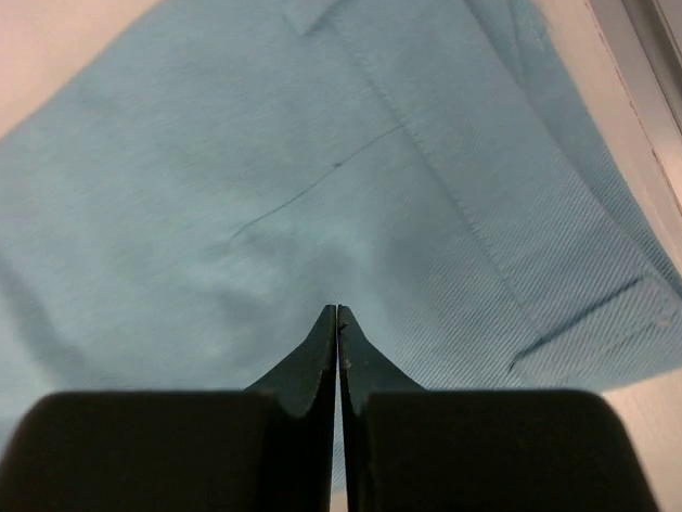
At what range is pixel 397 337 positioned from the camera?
0.192 meters

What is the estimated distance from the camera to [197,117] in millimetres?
198

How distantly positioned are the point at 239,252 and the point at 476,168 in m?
0.115

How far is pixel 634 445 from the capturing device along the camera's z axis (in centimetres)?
17.3

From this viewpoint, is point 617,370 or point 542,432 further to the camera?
point 617,370

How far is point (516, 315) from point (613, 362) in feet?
0.137

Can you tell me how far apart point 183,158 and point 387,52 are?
10.6 centimetres

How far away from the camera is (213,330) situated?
220 millimetres

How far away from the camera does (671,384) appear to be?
0.166 m

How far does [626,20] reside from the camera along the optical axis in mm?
149

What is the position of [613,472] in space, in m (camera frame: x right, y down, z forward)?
(0.019, 0.015, 0.030)

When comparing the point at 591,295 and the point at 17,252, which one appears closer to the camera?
the point at 591,295

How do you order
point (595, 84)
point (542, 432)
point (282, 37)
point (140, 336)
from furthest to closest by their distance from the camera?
1. point (140, 336)
2. point (282, 37)
3. point (595, 84)
4. point (542, 432)

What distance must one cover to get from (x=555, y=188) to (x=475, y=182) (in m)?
0.030

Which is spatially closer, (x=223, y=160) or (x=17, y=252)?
(x=223, y=160)

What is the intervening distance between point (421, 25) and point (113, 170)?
16.4 centimetres

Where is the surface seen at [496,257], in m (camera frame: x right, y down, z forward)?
(0.064, 0.001, 0.174)

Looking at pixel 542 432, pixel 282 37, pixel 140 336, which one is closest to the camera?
pixel 542 432

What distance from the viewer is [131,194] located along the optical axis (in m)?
0.216

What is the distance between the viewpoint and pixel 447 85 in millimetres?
166

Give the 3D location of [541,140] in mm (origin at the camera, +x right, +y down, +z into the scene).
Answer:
(77, -44, 161)

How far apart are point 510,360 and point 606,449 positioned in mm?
161

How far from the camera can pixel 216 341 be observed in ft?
0.724
